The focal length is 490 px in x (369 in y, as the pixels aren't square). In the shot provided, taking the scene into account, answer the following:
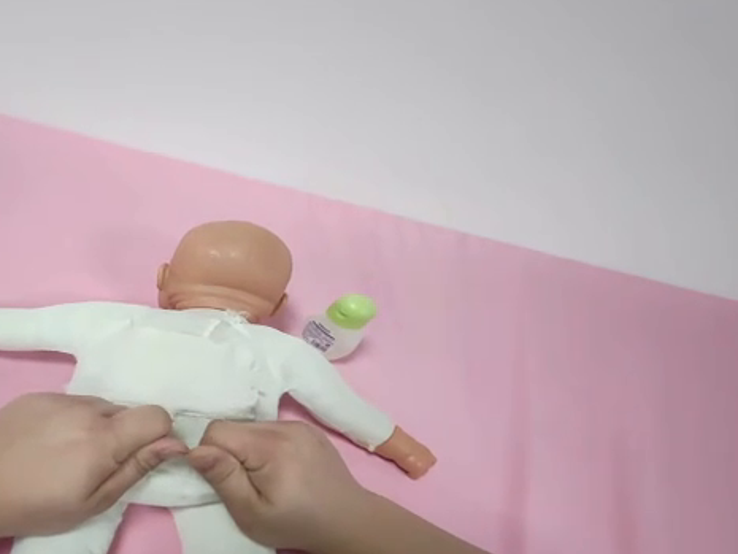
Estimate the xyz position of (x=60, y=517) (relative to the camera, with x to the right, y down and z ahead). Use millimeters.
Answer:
(-154, 161, 206)

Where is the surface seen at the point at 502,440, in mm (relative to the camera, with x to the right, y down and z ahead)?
(130, 219, 528)

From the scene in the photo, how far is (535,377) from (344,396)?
35.9 cm

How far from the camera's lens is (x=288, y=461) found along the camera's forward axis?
265mm

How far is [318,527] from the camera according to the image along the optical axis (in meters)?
0.266

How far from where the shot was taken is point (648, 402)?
76.9 centimetres

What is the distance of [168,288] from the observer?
40.4 cm

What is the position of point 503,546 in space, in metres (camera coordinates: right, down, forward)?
(0.107, 0.286, 0.407)

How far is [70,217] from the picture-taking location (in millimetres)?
519

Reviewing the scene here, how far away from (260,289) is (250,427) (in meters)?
0.179

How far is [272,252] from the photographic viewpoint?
43.4 centimetres

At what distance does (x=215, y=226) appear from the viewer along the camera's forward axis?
40.4cm

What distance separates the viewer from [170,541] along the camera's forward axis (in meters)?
0.281

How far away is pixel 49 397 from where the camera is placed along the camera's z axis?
0.795ft
